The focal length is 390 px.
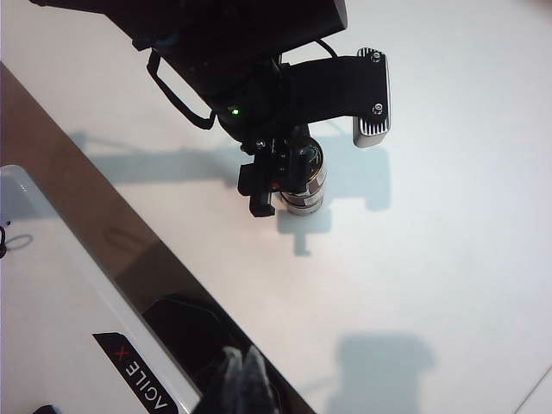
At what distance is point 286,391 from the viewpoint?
42.7 centimetres

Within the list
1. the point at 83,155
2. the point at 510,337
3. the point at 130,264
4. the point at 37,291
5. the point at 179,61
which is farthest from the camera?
the point at 130,264

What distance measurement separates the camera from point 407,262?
1.480ft

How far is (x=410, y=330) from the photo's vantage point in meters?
0.43

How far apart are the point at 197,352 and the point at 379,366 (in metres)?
0.70

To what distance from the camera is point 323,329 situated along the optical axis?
0.44m

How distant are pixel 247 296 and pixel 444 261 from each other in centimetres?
22.9

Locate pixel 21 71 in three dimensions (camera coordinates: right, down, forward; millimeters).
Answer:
(-384, -199, 582)

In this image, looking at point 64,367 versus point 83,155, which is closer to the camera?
point 64,367

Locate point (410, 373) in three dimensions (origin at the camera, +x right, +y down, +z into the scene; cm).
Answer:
(13.7, 17.7, 41.5)

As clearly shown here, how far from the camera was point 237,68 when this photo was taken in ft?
0.78

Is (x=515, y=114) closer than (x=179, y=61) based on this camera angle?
No

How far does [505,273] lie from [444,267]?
6.5cm

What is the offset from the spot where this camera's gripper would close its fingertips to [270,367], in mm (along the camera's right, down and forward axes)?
(-3, 142, 338)

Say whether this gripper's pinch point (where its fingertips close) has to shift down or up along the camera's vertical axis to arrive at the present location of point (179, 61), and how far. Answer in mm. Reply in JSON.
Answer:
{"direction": "up", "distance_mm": 121}

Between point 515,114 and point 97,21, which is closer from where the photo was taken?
point 515,114

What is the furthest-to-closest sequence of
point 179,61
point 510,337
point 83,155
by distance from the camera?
point 83,155 → point 510,337 → point 179,61

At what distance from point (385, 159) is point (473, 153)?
0.352 feet

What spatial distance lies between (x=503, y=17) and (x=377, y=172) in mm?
293

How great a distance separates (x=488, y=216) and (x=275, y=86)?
0.32 m

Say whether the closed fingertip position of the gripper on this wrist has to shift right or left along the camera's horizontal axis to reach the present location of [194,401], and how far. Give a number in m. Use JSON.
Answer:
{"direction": "left", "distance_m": 0.084}

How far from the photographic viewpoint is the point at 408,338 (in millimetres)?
426

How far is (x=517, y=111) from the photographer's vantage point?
1.634 ft

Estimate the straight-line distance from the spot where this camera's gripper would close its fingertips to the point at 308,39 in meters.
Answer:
0.18

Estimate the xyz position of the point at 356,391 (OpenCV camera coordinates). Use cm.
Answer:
(7.9, 19.5, 41.4)

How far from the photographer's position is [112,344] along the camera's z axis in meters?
0.45

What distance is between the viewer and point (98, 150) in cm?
52.9
